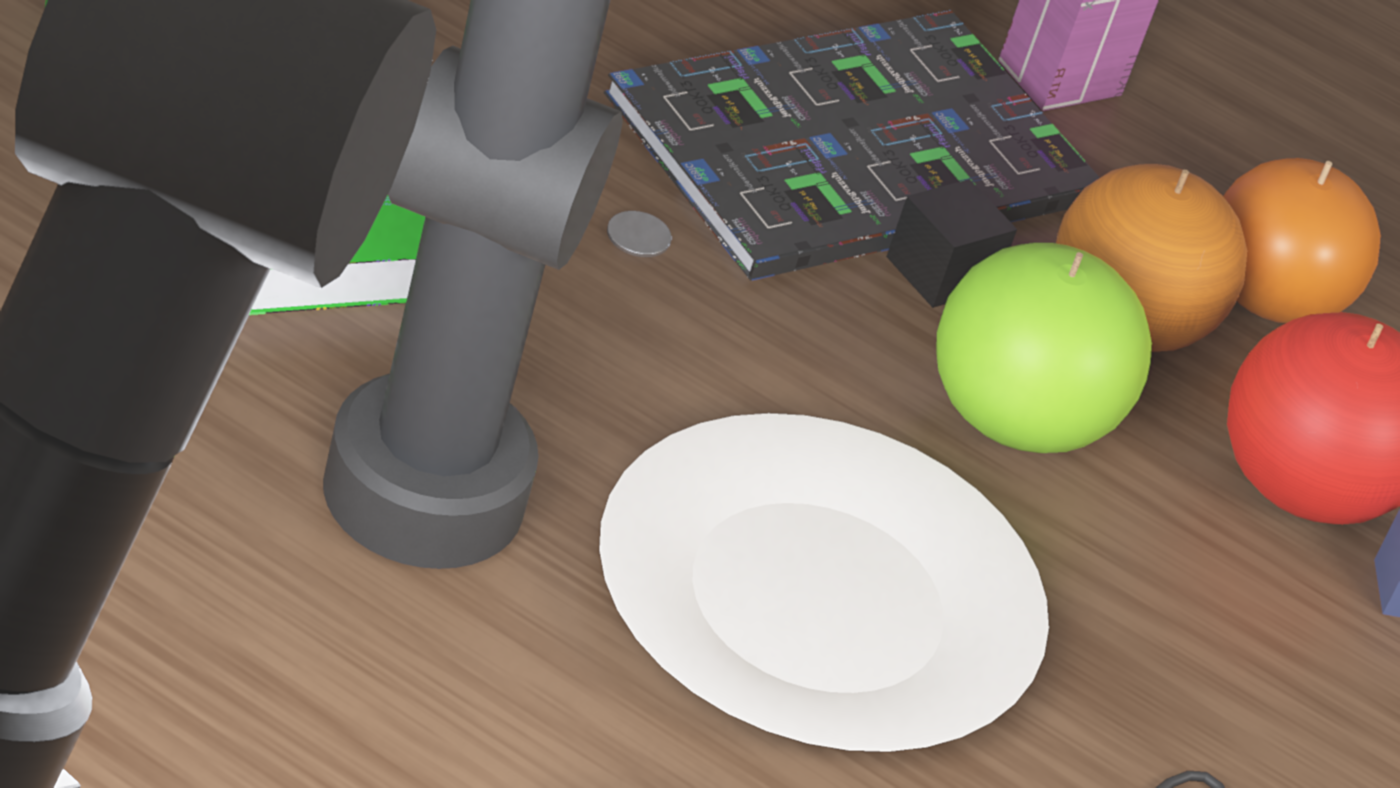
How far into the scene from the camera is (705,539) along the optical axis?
50.95 inches

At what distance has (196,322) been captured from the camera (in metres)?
0.67

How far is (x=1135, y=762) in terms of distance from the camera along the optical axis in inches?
49.84

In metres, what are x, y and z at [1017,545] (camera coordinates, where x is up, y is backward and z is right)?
(-0.056, -1.313, 0.117)

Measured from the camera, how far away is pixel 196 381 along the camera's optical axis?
0.68m

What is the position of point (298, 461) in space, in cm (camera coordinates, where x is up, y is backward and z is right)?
(-2.4, -128.2, -14.5)

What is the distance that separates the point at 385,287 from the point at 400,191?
0.19 meters

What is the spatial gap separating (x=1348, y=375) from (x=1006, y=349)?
13.0 centimetres

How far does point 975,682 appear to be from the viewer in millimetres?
1260

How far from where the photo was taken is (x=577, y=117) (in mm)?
1148

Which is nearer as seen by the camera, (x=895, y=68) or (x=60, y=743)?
(x=60, y=743)

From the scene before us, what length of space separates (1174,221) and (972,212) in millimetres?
84

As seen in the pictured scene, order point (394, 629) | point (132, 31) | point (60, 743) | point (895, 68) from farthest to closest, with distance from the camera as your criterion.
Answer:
point (895, 68) → point (394, 629) → point (60, 743) → point (132, 31)

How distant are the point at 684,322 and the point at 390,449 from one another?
0.592 ft

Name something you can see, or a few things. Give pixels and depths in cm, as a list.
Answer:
- coin [639, 234]: 141.6 cm
- cube [946, 238]: 140.8 cm

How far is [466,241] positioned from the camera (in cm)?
117.3

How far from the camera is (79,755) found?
1160 millimetres

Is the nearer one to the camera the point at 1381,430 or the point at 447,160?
the point at 447,160
